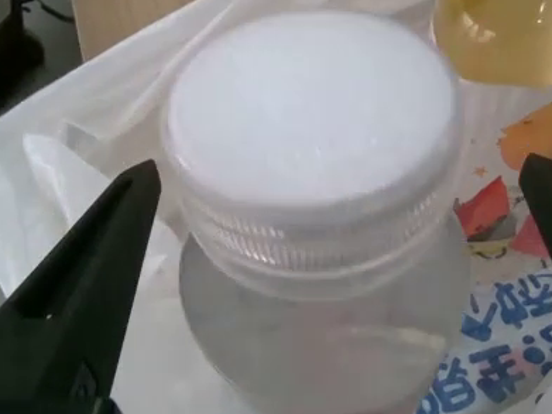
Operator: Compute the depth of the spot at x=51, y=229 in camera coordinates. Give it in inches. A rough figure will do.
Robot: 8 inches or so.
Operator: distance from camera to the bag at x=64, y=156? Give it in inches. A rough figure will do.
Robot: About 8 inches from the camera.
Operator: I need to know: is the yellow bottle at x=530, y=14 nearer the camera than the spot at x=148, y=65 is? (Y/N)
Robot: Y
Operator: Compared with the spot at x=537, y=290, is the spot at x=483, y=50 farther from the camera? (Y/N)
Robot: N
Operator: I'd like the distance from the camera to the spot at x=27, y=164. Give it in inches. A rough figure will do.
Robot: The spot at x=27, y=164 sits about 8 inches away.
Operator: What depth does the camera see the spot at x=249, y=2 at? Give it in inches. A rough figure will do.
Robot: 9 inches or so.
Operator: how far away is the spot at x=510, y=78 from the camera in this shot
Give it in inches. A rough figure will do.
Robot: The depth is 6 inches.
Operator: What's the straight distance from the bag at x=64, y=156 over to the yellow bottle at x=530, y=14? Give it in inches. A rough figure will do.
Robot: I get 8 inches.
